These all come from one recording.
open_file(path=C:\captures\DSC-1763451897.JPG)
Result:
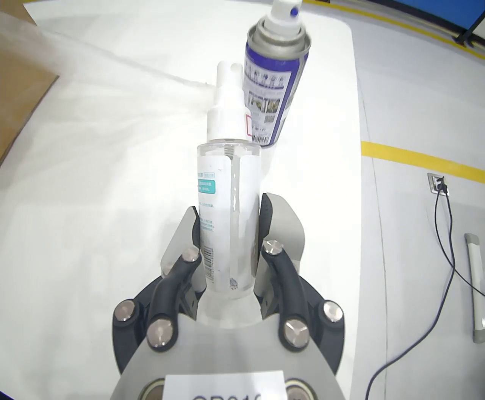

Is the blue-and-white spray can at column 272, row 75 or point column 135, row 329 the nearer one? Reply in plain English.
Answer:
The closer one is point column 135, row 329.
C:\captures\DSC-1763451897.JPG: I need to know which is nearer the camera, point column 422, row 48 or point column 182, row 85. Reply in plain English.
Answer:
Closer: point column 182, row 85
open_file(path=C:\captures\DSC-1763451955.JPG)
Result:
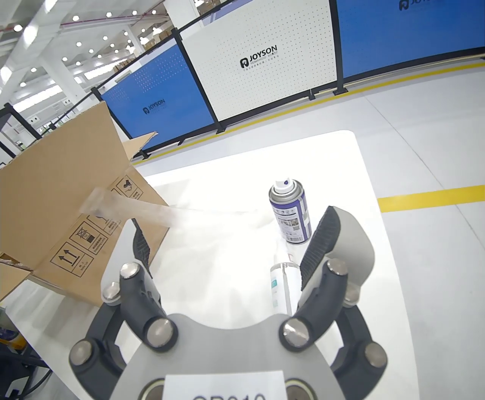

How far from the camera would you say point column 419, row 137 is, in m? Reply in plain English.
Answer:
The camera is 1.138 metres from point column 419, row 137.
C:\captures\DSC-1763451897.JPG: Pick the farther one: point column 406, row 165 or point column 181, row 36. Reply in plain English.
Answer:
Point column 406, row 165 is deeper.
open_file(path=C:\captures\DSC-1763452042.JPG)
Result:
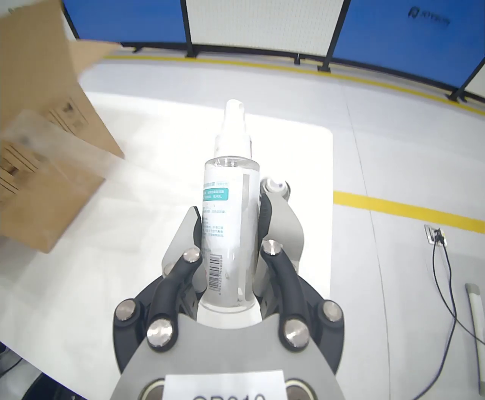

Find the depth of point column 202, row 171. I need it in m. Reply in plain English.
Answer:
Somewhere near 0.368 metres.
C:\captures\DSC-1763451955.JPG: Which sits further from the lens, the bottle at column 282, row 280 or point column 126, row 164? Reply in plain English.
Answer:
point column 126, row 164
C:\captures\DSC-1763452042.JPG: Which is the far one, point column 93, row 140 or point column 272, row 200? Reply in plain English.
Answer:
I'd go with point column 93, row 140.
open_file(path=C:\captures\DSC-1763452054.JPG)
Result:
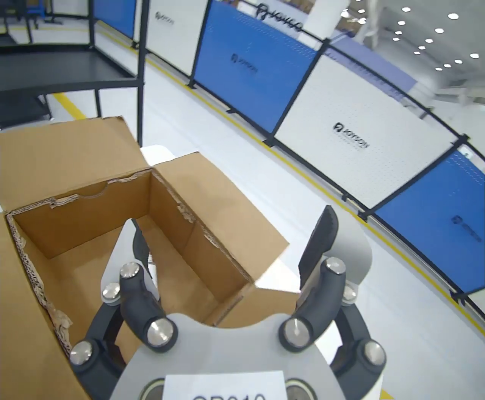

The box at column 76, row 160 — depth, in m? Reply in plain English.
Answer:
Roughly 0.302 metres.
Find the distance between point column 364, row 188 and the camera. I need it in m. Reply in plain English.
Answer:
Looks like 2.063 metres.
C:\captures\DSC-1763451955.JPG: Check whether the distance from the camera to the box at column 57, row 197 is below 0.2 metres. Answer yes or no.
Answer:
no
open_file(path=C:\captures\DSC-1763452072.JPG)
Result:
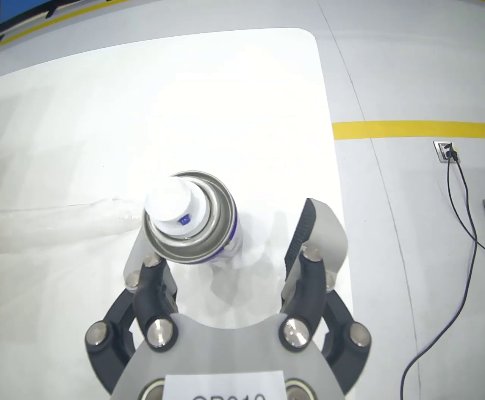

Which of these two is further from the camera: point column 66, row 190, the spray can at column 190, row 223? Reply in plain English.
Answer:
Point column 66, row 190 is the farther one.
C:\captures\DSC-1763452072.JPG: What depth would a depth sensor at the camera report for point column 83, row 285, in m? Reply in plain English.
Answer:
About 0.168 metres.
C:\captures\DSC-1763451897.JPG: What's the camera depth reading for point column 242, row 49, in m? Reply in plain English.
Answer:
Looks like 0.256 metres.
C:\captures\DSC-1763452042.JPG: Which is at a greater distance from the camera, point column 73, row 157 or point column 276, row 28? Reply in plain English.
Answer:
Point column 276, row 28 is further.
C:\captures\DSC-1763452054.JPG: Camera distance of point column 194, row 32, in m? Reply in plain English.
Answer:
Roughly 2.211 metres from the viewpoint.
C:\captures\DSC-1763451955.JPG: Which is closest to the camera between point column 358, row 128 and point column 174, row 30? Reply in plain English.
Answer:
Point column 358, row 128 sits closer.
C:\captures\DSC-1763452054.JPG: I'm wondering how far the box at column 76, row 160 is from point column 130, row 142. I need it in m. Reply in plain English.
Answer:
My estimate is 0.101 metres.
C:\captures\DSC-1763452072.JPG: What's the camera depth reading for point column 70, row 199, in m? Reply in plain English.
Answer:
0.195 metres.
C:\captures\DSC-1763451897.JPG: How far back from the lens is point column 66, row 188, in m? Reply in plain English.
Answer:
Point column 66, row 188 sits about 0.175 metres away.
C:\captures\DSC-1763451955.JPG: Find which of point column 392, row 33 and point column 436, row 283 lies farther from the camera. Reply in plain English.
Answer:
The farther one is point column 392, row 33.
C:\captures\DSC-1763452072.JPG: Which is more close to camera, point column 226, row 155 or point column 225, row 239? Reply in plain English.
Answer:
Point column 225, row 239 is the nearer one.
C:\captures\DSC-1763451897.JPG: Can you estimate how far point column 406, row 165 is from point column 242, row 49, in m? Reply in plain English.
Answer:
Roughly 1.167 metres in a straight line.
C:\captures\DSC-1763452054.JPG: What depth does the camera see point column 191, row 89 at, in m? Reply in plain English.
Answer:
About 2.578 metres from the camera.
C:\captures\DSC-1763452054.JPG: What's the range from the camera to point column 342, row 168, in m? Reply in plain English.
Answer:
Point column 342, row 168 sits about 2.102 metres away.
